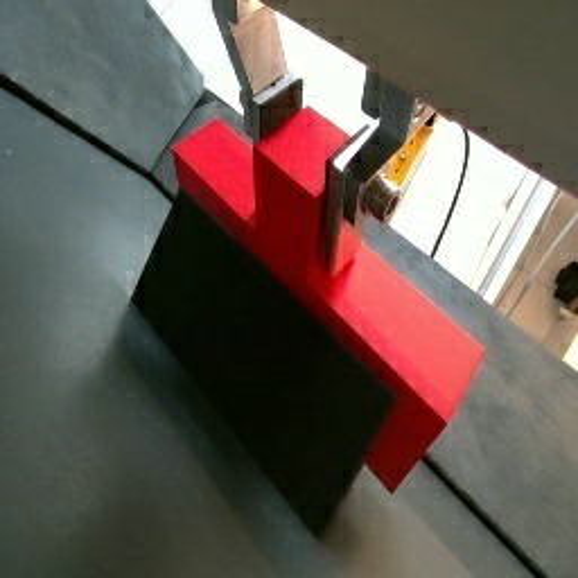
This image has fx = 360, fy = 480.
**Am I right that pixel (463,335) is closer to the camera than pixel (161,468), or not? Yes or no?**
no

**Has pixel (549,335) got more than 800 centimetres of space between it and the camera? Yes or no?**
no

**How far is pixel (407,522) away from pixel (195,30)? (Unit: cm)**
76.4 centimetres

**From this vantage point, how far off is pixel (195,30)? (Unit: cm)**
71.8 centimetres

